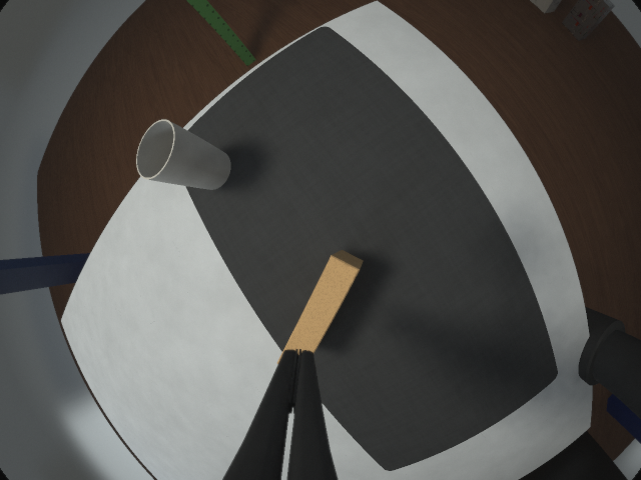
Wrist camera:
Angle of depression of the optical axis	77 degrees
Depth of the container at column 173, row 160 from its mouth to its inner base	8 centimetres
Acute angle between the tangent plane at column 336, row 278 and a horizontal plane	0 degrees
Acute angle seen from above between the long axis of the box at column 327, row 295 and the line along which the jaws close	66 degrees
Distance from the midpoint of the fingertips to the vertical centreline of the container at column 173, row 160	19 centimetres
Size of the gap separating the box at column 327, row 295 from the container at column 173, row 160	14 centimetres
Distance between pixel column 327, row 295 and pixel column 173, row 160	15 centimetres
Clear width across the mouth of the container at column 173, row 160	5 centimetres
